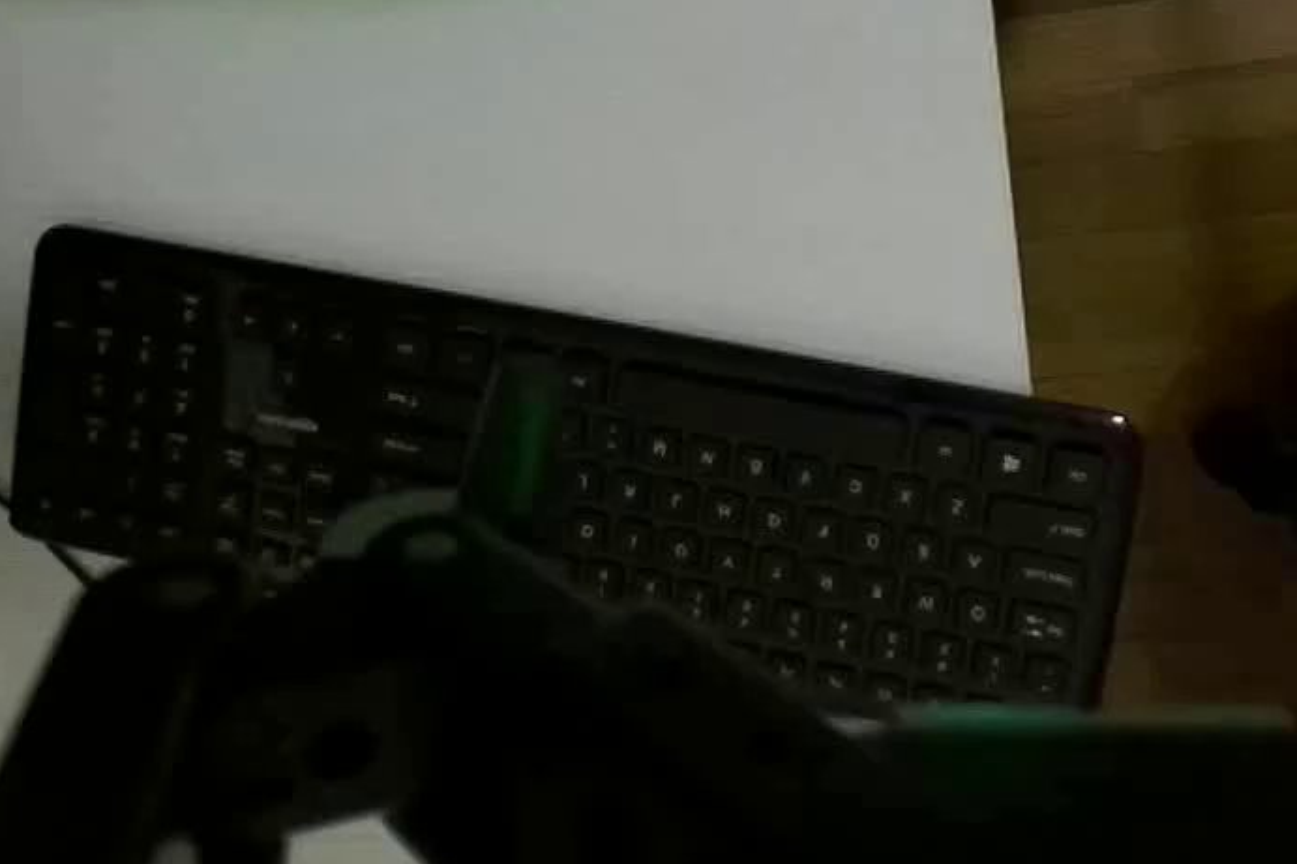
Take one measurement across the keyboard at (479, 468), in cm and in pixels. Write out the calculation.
True span ≈ 44.8 cm
Edges: (23, 386), (1119, 583)
Span in pixels = √((1119 − 23)² + (583 − 386)²) = 1114 px
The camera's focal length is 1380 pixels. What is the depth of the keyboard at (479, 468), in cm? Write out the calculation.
Depth = focal length × true span / span in pixels = 1380 × 44.8 / 1114 = 55.5 cm
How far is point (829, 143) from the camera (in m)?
0.510
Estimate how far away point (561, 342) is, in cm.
53.1
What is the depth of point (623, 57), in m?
0.520
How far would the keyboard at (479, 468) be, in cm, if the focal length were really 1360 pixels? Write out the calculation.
Depth = focal length × true span / span in pixels = 1360 × 44.8 / 1114 = 54.7 cm
